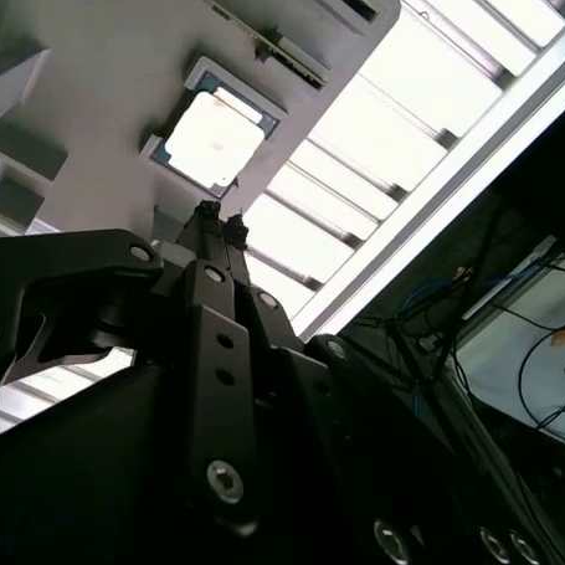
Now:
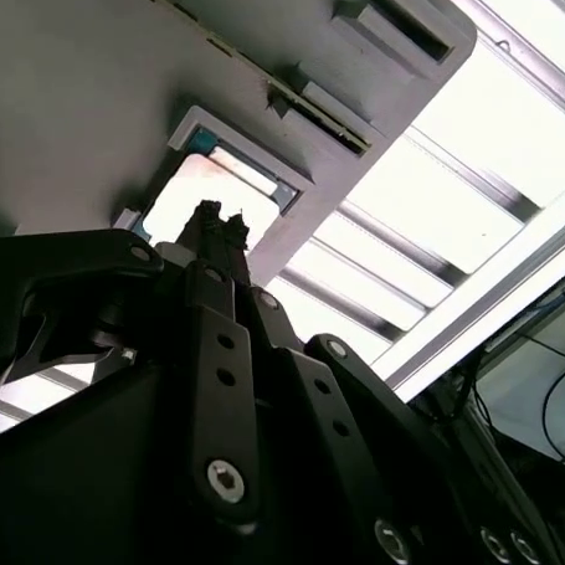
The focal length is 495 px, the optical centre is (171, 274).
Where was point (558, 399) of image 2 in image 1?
[532, 367]
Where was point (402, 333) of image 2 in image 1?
[361, 242]
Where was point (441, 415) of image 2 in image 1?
[421, 377]
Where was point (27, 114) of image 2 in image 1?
[81, 64]
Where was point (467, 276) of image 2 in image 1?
[408, 193]
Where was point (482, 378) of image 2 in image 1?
[461, 348]
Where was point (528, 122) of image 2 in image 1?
[444, 71]
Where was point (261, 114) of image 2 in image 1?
[250, 64]
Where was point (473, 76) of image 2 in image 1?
[403, 36]
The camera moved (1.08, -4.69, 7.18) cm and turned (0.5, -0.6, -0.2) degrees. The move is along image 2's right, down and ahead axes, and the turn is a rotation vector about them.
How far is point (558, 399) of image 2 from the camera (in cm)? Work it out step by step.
Match in image 1: (532, 367)
Lens distortion: too large to triangulate
Depth by eye ≈ 122.3 cm
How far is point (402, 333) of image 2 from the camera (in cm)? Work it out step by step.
Match in image 1: (361, 242)
Lens distortion: small
With the camera's turn undone = (361, 242) rotated by (-0.5, 0.6, 0.2) degrees = (367, 247)
Parallax in y = 247 - 333 = -86 px
Pixels from centre = 247 - 274 = -27 px
Depth = (focal length · move down - pixels from centre · move ahead) / parallax = (495 · (-4.69) - (-27) · 7.18) / (-86) = (-2321.55 - (-193.86)) / (-86) = -2127.69 / (-86) = 24.7 cm
